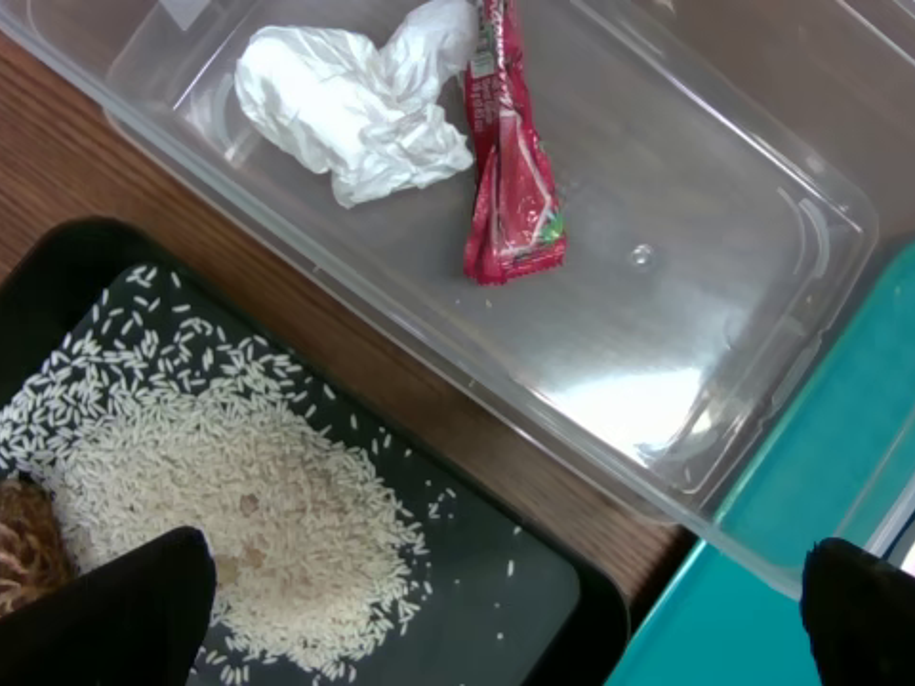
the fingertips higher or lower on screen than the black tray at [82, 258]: Lower
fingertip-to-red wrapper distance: 7 in
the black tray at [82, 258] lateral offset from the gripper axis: 7 in left
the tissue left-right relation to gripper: Left
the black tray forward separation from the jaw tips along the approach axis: 6 in
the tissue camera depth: 9 in
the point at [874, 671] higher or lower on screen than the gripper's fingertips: Lower
